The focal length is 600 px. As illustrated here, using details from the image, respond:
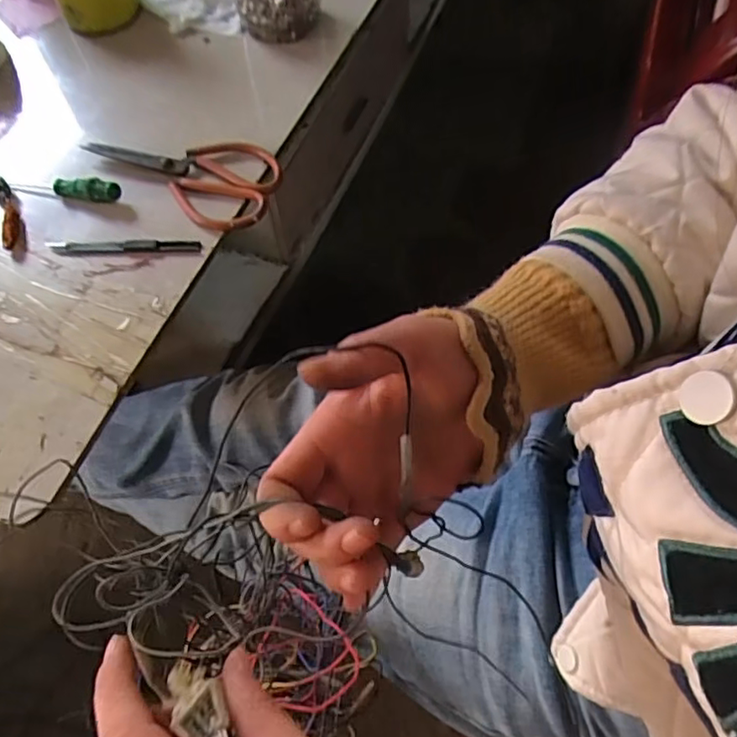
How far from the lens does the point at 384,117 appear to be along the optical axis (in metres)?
1.223

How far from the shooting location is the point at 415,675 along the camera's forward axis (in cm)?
51.1

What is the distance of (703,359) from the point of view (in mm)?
167

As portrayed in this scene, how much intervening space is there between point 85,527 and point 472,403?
0.775 metres

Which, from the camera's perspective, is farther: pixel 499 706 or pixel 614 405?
pixel 499 706

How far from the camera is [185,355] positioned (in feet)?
2.814

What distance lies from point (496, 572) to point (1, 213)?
0.545m

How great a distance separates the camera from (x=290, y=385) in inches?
22.52

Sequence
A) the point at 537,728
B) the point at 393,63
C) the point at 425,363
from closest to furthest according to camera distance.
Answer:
1. the point at 425,363
2. the point at 537,728
3. the point at 393,63

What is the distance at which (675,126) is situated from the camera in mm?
350

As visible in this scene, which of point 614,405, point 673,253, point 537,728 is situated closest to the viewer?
point 614,405

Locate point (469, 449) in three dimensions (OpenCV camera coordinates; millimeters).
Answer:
(49, 39, 286)

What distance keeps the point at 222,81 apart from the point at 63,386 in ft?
1.221

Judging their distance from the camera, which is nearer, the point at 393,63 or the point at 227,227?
the point at 227,227

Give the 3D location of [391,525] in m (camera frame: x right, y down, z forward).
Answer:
(0.011, 0.074, 0.280)

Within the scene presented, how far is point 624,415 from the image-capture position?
0.608ft

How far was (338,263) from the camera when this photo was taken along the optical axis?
1.153 metres

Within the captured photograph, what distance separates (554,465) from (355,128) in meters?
0.806

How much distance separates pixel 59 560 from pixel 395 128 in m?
1.005

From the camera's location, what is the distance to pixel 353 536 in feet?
0.723

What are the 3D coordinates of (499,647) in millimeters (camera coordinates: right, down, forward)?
(94, 201, 431)

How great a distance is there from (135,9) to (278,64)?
0.543 feet

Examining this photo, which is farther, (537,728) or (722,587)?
(537,728)
